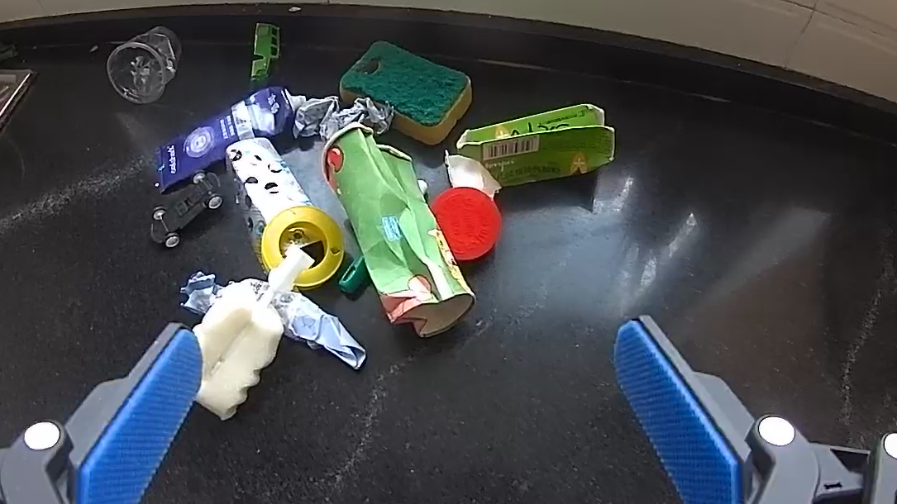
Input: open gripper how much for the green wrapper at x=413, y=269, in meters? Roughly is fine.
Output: About 0.05 meters across.
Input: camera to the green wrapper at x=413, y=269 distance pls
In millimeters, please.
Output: 291 millimeters from the camera.
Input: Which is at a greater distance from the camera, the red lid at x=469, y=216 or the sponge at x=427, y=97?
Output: the sponge
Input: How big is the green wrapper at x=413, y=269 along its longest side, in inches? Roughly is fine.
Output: close to 6 inches
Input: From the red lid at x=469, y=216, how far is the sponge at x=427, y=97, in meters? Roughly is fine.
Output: Best guess: 0.11 meters.
